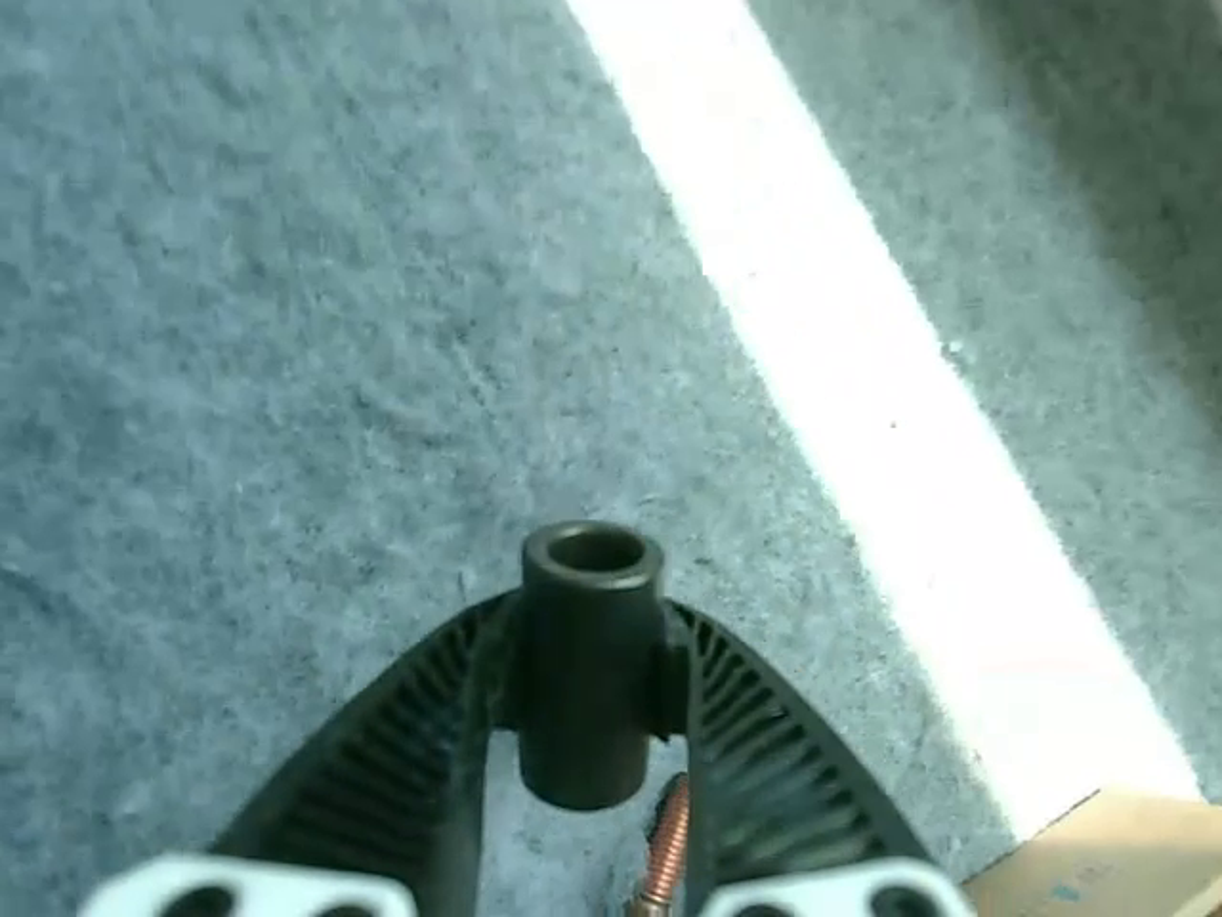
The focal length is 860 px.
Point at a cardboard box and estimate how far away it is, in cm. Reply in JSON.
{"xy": [1106, 866], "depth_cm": 21.1}
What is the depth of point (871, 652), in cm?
23.1
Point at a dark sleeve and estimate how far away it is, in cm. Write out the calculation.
Location: (589, 690)
Edge pixels: (592, 520), (592, 809)
Span in the image = 809 - 520 = 289 px
Physical span ≈ 4.1 cm
Distance = focal length · physical span / span in the image = 860 · 4.1 / 289 = 12.2 cm
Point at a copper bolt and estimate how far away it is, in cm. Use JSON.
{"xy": [659, 866], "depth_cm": 19.8}
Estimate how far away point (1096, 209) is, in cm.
28.0
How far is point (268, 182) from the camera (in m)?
0.199
